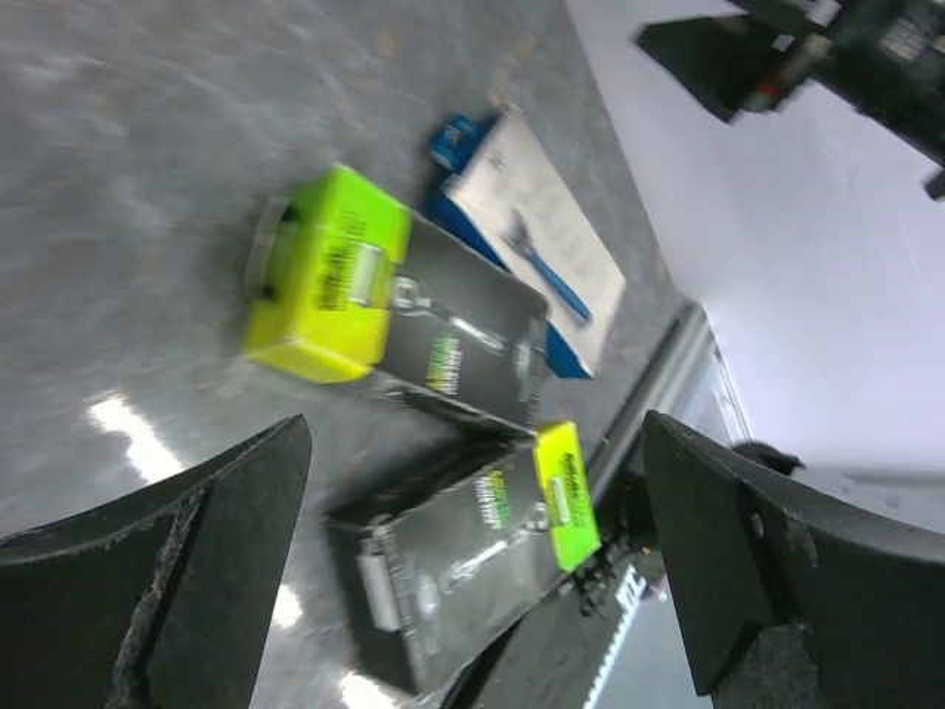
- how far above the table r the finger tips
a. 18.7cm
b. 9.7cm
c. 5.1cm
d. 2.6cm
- a
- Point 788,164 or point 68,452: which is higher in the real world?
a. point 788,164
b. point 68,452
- a
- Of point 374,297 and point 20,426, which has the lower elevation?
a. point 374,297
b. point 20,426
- b
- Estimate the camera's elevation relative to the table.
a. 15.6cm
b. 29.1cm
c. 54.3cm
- b
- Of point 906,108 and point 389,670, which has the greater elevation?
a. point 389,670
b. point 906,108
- b
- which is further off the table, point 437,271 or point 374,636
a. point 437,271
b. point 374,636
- a
